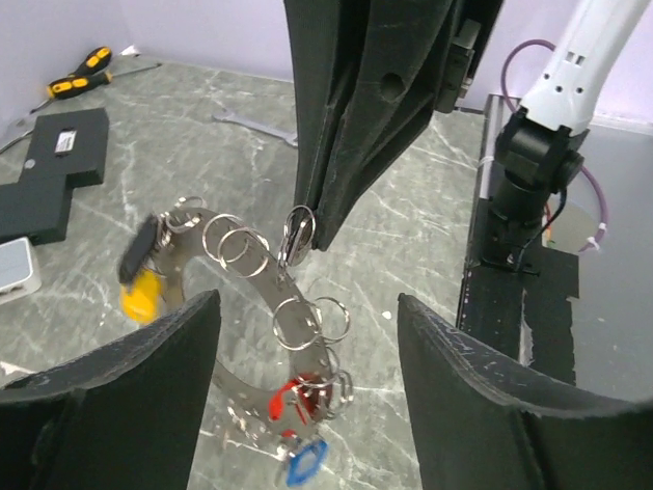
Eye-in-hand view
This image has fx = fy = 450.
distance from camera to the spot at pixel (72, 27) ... 30.3 in
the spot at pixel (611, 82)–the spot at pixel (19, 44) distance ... 36.5 in
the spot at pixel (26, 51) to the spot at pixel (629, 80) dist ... 37.3 in
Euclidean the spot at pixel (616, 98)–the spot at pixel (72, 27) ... 36.2 in
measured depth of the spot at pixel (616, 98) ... 28.3 in
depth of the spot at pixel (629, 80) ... 27.3 in
